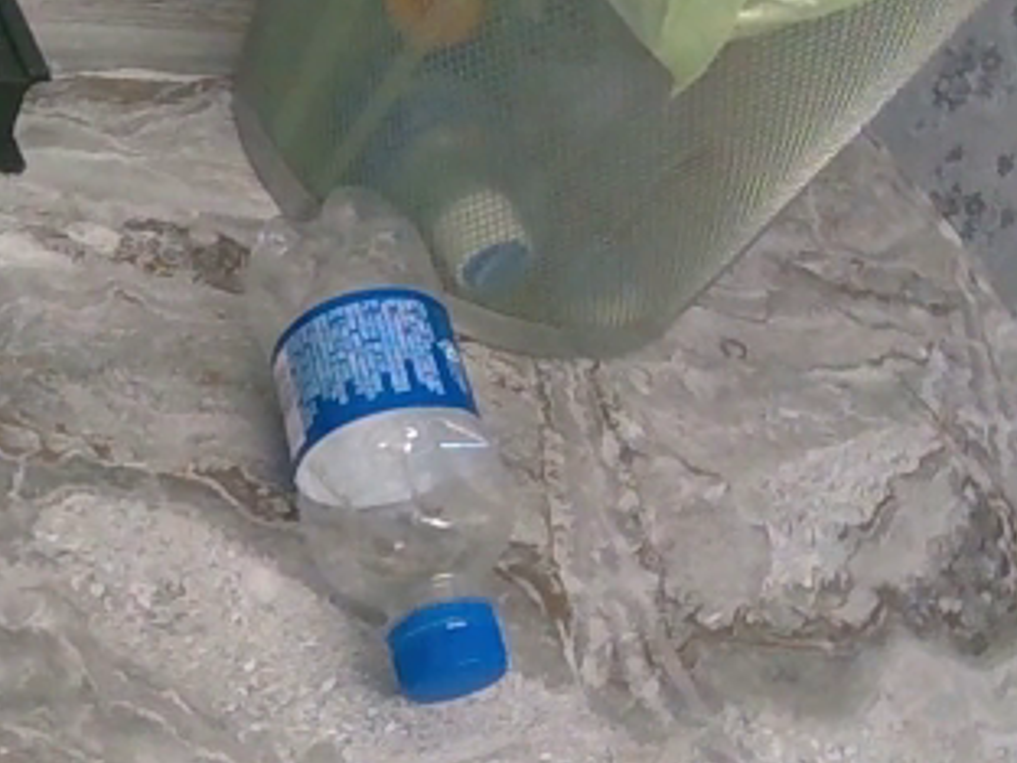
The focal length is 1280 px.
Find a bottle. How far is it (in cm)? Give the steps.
Position in the image: (396, 464)
Edge pixels: (305, 227), (471, 691)
Size in the image = √((471 - 305)² + (691 - 227)²) = 493 px
Real size ≈ 14.7 cm
Depth = focal length · real size / size in the image = 1280 · 14.7 / 493 = 38.2 cm
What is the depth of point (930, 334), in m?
0.62
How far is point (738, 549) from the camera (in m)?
0.46
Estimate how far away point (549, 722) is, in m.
0.38
